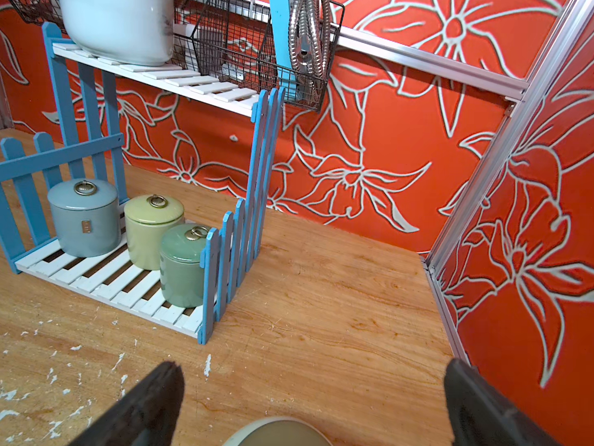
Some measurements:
So how far is point (118,62) from the small grey-blue cylinder canister located at (85,217) in cm? Roughly is fine.
about 20 cm
I want to know how far point (360,114) is from the camera. Report lengths in cm. Roughly is fine.
about 60 cm
How far do you reckon the small pale yellow-green canister located at (152,230) is from the small sage green canister located at (182,265) in cm? Roughly is fine.
about 8 cm
Okay, point (405,179) versus the small pale yellow-green canister located at (152,230): which one's closer to the camera?
the small pale yellow-green canister located at (152,230)
